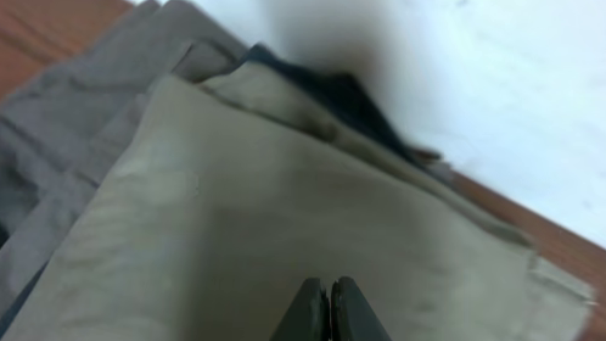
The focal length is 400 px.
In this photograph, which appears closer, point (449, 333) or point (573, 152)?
point (449, 333)

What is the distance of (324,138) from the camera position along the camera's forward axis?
0.24 metres

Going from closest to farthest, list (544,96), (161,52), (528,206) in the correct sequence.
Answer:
(544,96) → (161,52) → (528,206)

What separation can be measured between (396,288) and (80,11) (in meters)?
0.32

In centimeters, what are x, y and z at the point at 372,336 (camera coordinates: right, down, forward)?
(1.2, 2.8, 6.7)

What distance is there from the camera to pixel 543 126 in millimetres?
248

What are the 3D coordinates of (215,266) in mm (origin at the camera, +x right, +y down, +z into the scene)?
(-44, 48, 205)

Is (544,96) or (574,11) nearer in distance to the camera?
(574,11)

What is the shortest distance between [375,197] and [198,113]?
0.368 ft

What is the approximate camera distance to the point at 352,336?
67 millimetres

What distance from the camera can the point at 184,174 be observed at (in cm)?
21.4

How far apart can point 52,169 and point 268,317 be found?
0.16 meters

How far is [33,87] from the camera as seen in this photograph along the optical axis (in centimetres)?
27.9

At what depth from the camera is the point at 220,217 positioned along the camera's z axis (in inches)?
8.38

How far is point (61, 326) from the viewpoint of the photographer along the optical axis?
183 mm

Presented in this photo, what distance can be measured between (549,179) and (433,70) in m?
0.13

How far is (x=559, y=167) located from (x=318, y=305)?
10.51 inches

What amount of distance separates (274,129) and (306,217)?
0.05 metres

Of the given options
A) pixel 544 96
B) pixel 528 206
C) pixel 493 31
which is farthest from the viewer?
pixel 528 206

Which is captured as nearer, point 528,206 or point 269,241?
point 269,241

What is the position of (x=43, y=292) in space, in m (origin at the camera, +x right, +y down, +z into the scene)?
(-0.119, 0.056, 0.191)

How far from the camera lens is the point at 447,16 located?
21.5 centimetres

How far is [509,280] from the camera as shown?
23.4 cm
